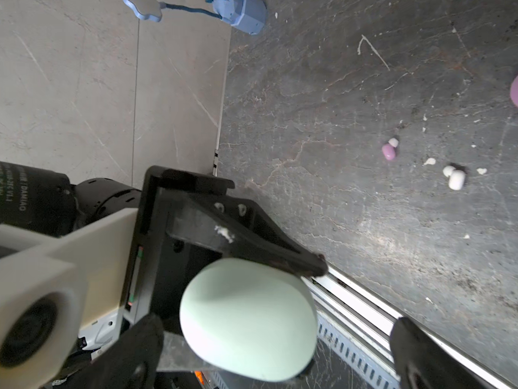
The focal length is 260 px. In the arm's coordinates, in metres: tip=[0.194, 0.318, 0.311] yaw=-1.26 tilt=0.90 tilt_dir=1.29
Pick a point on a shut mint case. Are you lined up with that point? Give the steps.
Shut mint case: at (247, 316)
Spot straight below the gripper: (295, 316)
Gap right in the picture ≈ -0.015 m
Gap up in the picture ≈ -0.001 m
Picture right, in the arm's axes = (cos(yaw), sin(yaw)) = (cos(-1.26), sin(-1.26)) = (0.306, -0.952)
Picture up, in the arm's axes = (-sin(yaw), cos(yaw)) = (0.952, 0.306)
Move = gap right × picture right + gap up × picture up = -0.015 × (0.306, -0.952) + (-0.001) × (0.952, 0.306) = (-0.006, 0.014) m
New position = tip + move = (0.194, 0.318) + (-0.006, 0.014) = (0.188, 0.332) m
Distance to move = √((-0.006)² + 0.014²) = 0.015 m
Lined up (within 0.02 m)? 0.015 < 0.02, so yes
